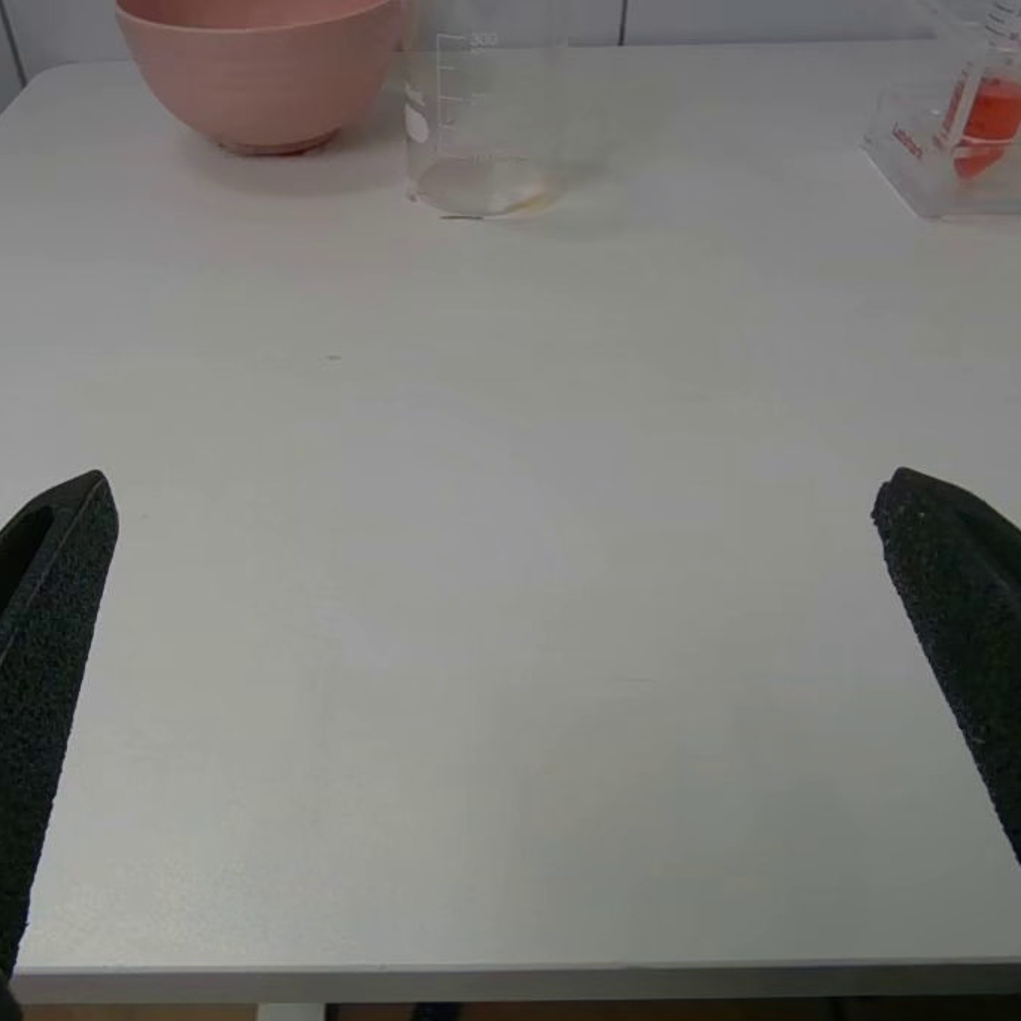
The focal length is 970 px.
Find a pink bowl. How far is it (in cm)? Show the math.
Pixel: (267, 69)
Endpoints: (145, 77), (383, 77)
Span in pixels = 383 - 145 = 238 px
Real span ≈ 11.9 cm
Distance = focal length × real span / span in pixels = 970 × 11.9 / 238 = 48.5 cm
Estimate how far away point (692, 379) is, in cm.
35.7
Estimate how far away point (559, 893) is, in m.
0.22
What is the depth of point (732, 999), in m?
0.21
